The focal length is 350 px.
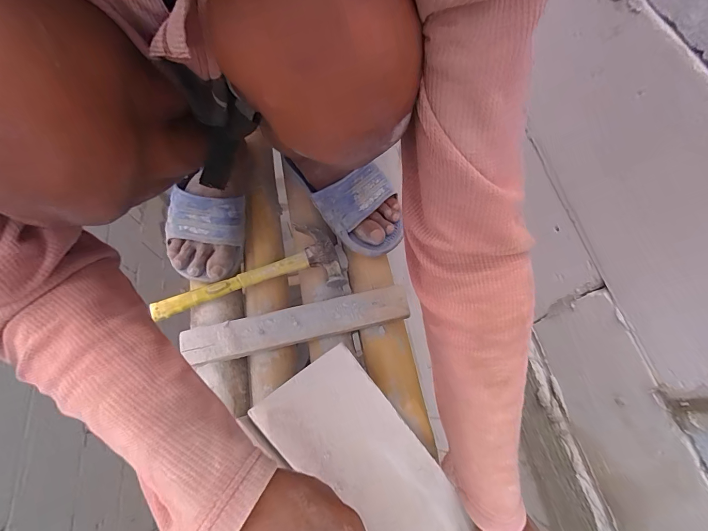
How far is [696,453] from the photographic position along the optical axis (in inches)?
13.18

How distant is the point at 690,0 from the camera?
28.0 cm

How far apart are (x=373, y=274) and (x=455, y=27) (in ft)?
1.205

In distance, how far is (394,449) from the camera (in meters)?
0.351

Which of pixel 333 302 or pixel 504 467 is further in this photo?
pixel 333 302

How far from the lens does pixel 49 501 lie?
83.0 cm

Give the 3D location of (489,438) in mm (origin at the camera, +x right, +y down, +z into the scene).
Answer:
(106, 136, 272)

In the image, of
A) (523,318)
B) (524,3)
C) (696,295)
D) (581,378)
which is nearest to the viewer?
(524,3)

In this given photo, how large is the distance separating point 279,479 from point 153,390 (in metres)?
0.093

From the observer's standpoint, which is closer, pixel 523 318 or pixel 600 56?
pixel 523 318

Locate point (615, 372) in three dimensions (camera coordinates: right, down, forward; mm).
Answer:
(314, 128, 415)

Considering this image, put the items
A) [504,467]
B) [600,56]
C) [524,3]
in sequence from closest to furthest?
1. [524,3]
2. [504,467]
3. [600,56]

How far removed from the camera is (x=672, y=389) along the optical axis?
1.138 ft

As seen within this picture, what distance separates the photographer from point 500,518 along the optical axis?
0.281m

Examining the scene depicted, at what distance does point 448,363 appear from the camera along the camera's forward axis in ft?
0.914

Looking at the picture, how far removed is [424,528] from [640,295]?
0.325 m

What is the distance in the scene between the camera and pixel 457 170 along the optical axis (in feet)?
0.642

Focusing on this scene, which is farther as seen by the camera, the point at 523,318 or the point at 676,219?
the point at 676,219

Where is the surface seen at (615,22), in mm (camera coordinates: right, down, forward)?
(259, -241, 343)

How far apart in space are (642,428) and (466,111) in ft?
1.414

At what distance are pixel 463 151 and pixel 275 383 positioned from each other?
0.386m

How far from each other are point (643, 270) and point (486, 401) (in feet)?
0.800

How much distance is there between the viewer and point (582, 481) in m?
0.497
